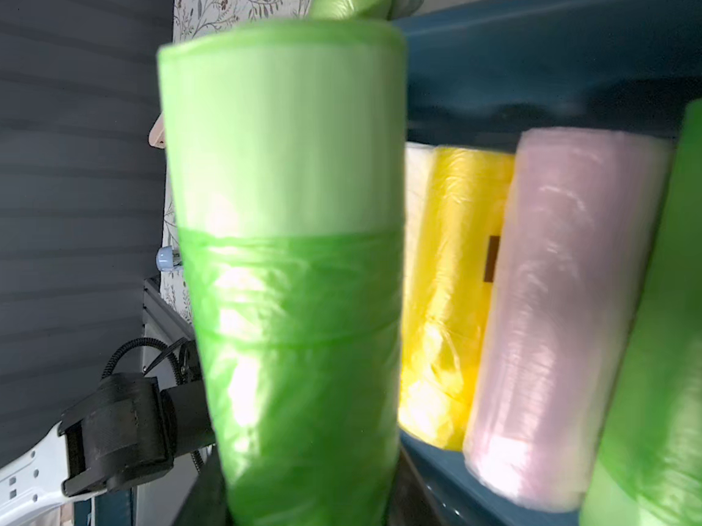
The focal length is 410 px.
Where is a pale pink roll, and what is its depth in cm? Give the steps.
Position in the image: (591, 176)
Edge pixels: (527, 506), (598, 130)
Apparent size = sqrt((598 - 527)^2 + (506 - 130)^2) = 383 px
Actual size ≈ 12.7 cm
Distance from the camera = focal length * actual size / apparent size = 410 * 12.7 / 383 = 13.6 cm
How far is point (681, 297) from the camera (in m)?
0.124
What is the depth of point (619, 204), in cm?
13.2
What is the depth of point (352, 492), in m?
0.065
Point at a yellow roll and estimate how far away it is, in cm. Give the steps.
Position in the image: (468, 174)
Edge pixels: (424, 440), (475, 150)
Apparent size = sqrt((475 - 424)^2 + (440 - 150)^2) = 294 px
Actual size ≈ 12.5 cm
Distance from the camera = focal length * actual size / apparent size = 410 * 12.5 / 294 = 17.4 cm
